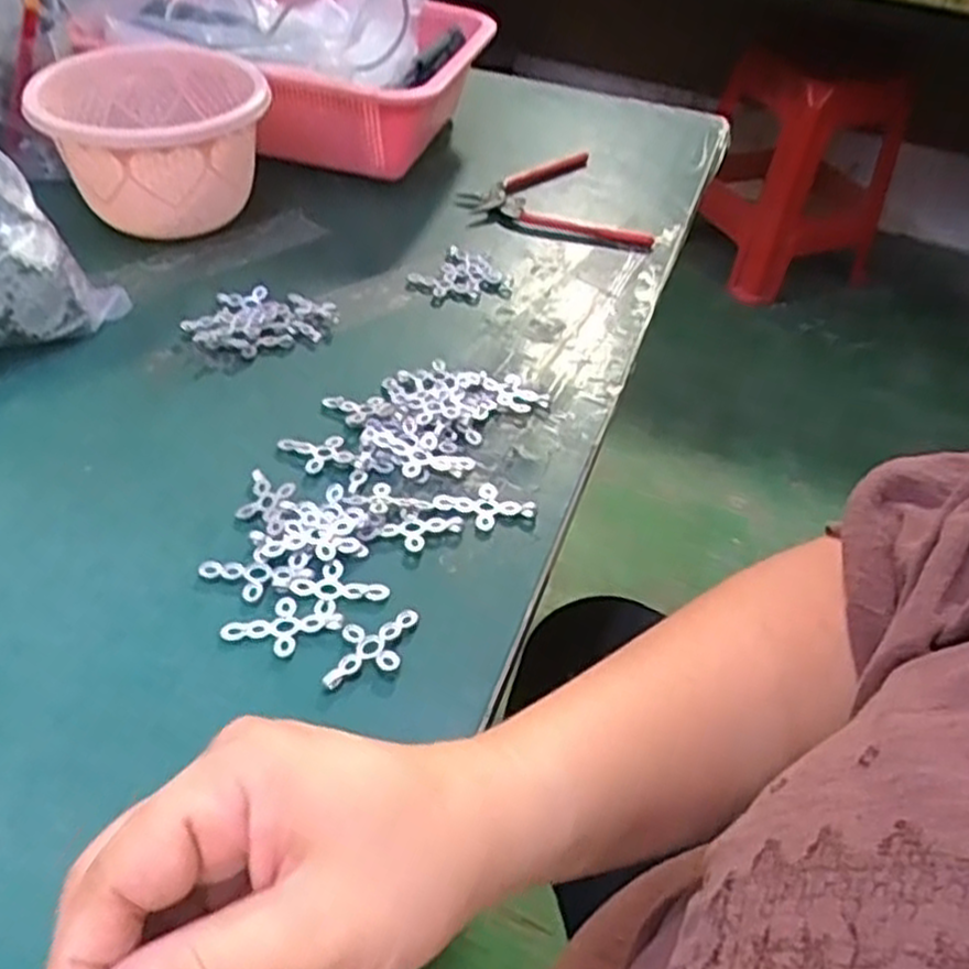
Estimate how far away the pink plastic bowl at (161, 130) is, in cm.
57.6
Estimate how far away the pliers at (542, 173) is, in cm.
66.1
